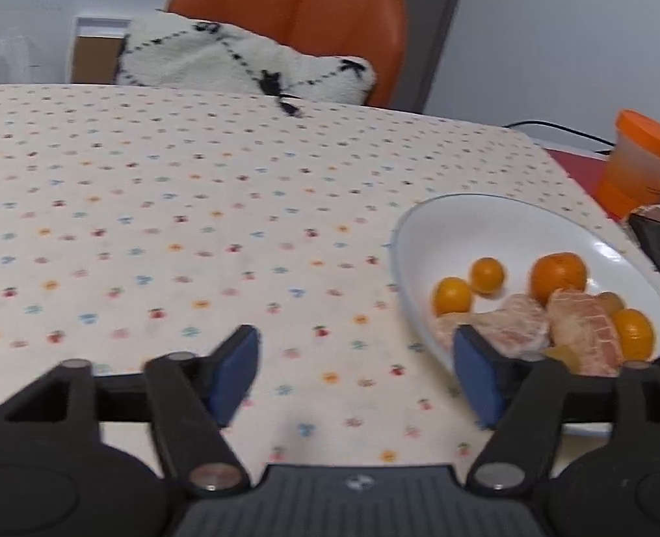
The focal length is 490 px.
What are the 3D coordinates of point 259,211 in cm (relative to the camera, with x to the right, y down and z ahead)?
(-5.0, -3.9, 33.8)

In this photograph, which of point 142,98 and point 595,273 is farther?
point 142,98

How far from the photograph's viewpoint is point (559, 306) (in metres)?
0.272

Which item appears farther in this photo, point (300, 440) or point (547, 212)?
point (547, 212)

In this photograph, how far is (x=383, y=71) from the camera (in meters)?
0.809

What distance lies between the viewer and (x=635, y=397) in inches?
3.07

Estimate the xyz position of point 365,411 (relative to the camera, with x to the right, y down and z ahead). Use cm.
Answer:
(1.7, 7.0, 22.9)

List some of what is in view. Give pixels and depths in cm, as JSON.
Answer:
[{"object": "white plate", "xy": [610, 254], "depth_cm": 32.2}, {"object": "dotted tablecloth", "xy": [103, 228], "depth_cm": 28.7}]

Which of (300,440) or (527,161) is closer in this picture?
(300,440)

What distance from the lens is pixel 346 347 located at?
10.19 inches

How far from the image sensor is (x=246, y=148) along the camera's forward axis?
0.405 meters

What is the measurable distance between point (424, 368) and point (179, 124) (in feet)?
1.016

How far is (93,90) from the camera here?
1.444 ft

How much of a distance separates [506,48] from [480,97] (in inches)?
8.00

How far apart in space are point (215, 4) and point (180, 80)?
0.644 ft

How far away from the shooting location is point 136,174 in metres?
0.340

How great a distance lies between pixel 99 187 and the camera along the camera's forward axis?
1.042ft

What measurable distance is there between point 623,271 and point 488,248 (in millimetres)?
108
